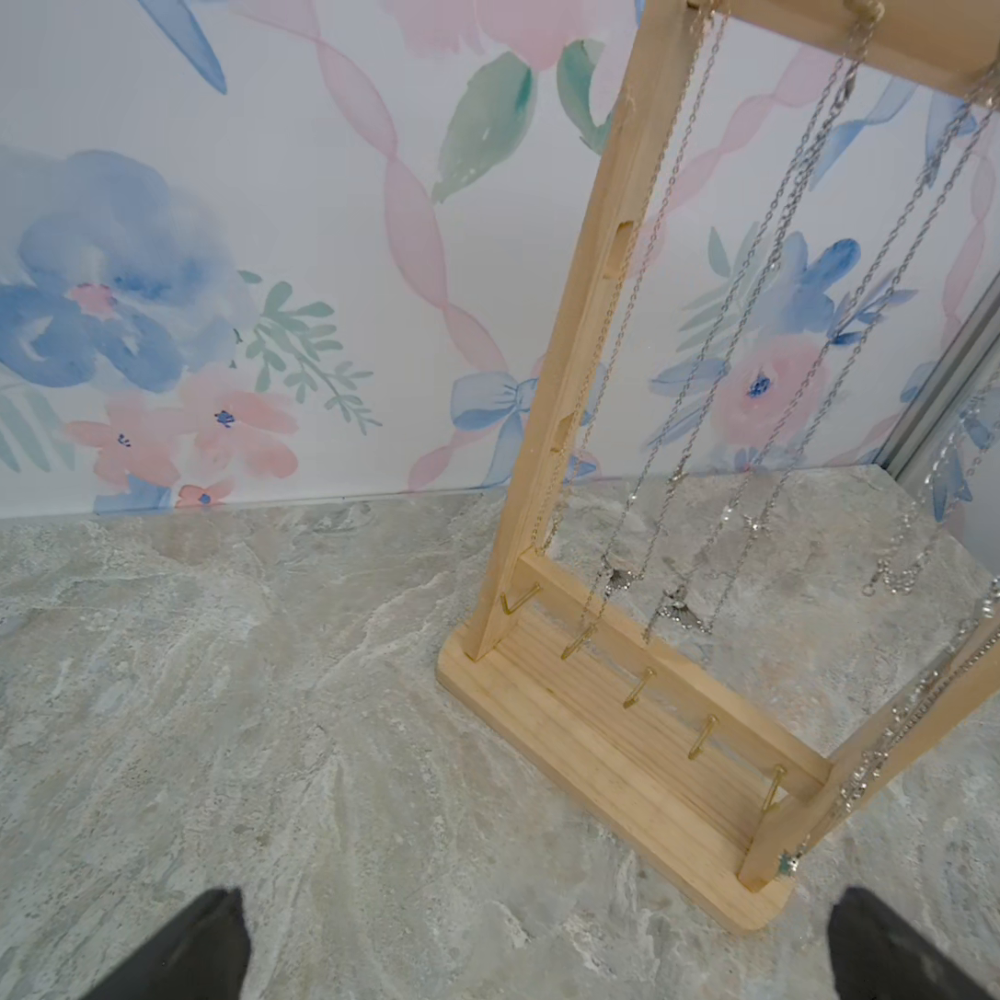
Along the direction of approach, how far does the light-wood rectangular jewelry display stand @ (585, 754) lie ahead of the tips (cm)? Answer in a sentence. The fingertips would draw level with the light-wood rectangular jewelry display stand @ (585, 754) after a forward move of 22.9 centimetres.
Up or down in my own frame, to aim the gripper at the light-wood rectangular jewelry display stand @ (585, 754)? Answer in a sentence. To aim directly at the light-wood rectangular jewelry display stand @ (585, 754), the end effector must shift, in its own frame, down.
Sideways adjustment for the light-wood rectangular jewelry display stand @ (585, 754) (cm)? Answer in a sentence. I need to move sideways to line up with the light-wood rectangular jewelry display stand @ (585, 754), and the move is 2.9 centimetres right.
